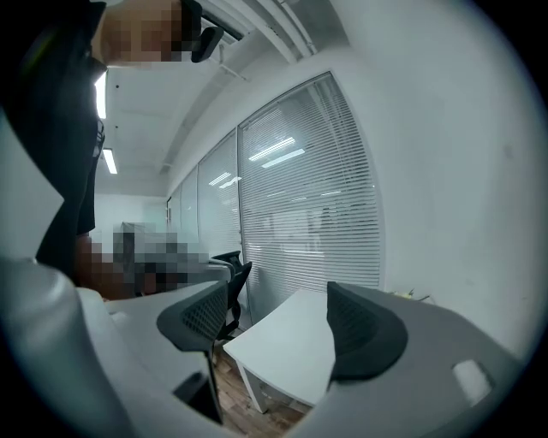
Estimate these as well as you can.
spatial distance the black office chair at x=232, y=275 to the spot at x=301, y=140 - 1034mm
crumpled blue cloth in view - No
